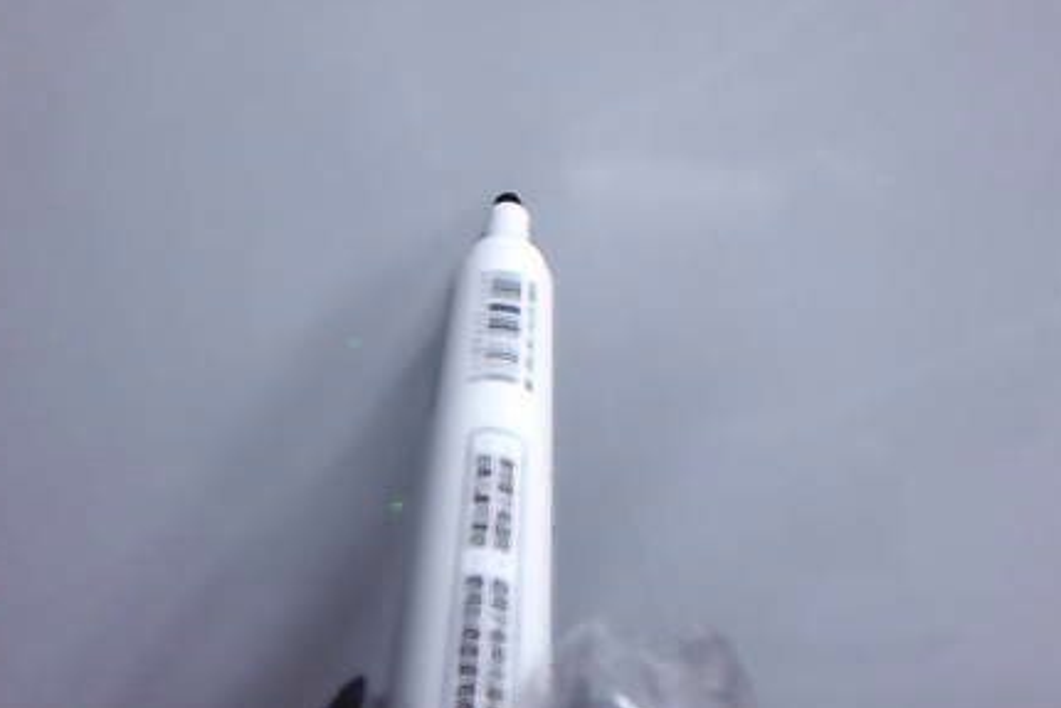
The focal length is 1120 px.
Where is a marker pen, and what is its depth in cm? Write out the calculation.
Location: (482, 541)
Edge pixels: (421, 523), (550, 545)
Size in pixels = √((550 - 421)² + (545 - 523)²) = 131 px
Actual size ≈ 1.4 cm
Distance from the camera = focal length × actual size / size in pixels = 1120 × 1.4 / 131 = 12.0 cm
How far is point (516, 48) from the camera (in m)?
0.168
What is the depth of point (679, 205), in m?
0.170
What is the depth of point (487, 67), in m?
0.169
